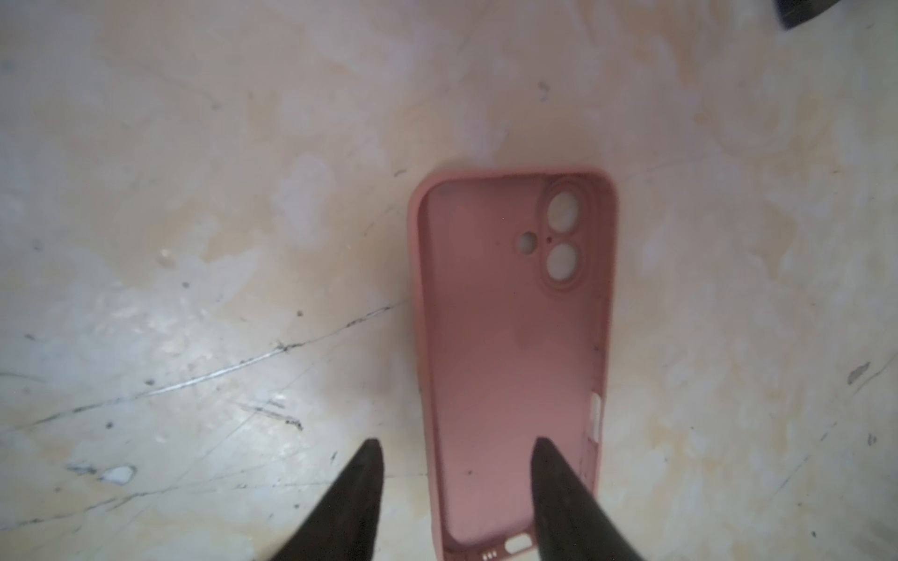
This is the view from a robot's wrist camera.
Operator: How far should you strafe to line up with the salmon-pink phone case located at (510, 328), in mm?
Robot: Right 22 millimetres
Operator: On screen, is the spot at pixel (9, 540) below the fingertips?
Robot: Yes
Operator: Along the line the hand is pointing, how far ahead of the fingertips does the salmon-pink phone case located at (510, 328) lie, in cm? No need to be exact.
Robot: 4 centimetres
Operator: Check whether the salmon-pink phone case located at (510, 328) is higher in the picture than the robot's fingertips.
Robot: Yes
